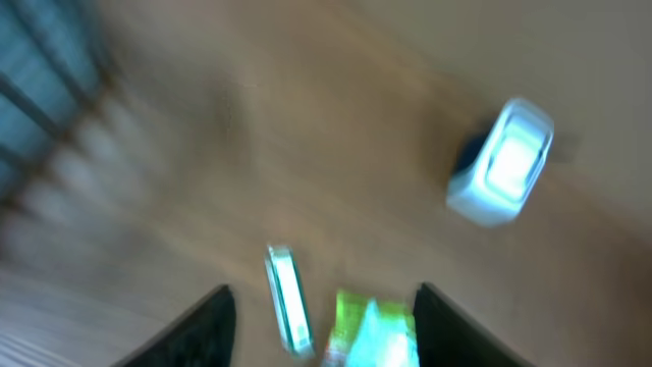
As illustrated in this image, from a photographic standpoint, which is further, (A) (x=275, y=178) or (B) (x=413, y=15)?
(B) (x=413, y=15)

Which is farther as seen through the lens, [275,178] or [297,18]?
[297,18]

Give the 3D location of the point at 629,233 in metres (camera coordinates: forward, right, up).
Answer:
(0.607, 0.561, -0.092)

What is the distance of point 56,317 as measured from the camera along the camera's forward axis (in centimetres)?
29.6

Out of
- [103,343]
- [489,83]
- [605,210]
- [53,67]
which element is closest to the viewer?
[53,67]

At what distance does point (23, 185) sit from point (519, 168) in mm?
550

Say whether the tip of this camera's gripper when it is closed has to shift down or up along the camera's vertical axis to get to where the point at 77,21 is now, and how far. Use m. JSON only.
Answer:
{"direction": "up", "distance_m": 0.165}

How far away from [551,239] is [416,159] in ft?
0.910

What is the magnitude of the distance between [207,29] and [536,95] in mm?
445

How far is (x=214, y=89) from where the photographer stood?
1.277 feet

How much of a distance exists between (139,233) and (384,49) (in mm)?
405

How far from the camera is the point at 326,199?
0.411 m

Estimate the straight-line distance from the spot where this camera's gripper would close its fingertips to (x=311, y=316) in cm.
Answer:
30.4

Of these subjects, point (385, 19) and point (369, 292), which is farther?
point (385, 19)

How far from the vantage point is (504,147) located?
1.389ft

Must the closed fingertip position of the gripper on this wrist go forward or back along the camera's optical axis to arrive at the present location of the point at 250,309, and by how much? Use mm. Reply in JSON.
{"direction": "forward", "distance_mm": 259}

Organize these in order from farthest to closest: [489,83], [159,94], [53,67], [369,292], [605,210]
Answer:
[605,210], [489,83], [369,292], [159,94], [53,67]

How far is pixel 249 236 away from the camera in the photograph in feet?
1.212

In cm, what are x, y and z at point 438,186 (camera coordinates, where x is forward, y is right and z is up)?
(47.5, 16.0, -0.2)

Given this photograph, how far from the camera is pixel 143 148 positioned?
34.9 cm

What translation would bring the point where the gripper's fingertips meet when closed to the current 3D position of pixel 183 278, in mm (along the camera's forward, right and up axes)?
(243, -146, -63)

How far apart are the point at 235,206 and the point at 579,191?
23.17 inches

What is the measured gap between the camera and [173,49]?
1.254 feet

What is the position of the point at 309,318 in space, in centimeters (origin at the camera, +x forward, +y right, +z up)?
(37.4, -2.0, -15.2)

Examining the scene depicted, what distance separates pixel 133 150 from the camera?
1.135ft

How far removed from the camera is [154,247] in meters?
0.334

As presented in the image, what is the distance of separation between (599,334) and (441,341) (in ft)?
2.146
